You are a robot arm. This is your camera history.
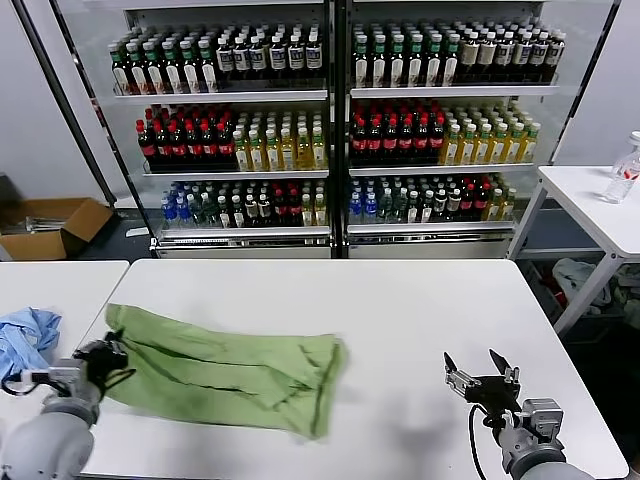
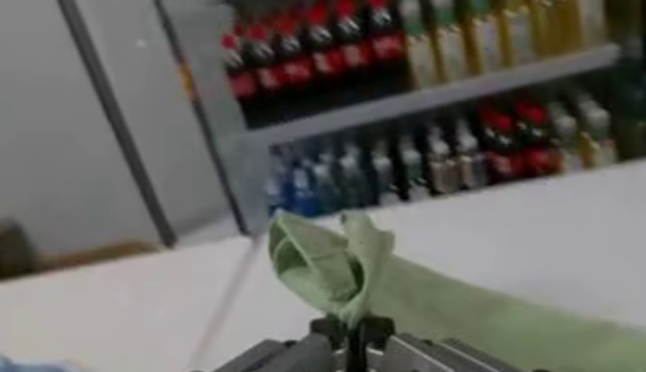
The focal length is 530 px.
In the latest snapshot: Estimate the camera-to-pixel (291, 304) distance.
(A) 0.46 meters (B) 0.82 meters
A
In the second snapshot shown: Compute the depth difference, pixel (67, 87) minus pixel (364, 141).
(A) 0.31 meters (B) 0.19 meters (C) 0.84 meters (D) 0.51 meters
D
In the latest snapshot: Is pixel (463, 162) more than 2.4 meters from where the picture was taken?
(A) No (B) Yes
A
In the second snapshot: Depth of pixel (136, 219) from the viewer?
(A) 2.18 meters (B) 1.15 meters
A
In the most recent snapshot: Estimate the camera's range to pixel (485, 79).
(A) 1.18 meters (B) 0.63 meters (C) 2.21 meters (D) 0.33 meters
A
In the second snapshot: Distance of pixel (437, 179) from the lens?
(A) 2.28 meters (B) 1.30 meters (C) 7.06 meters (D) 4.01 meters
B
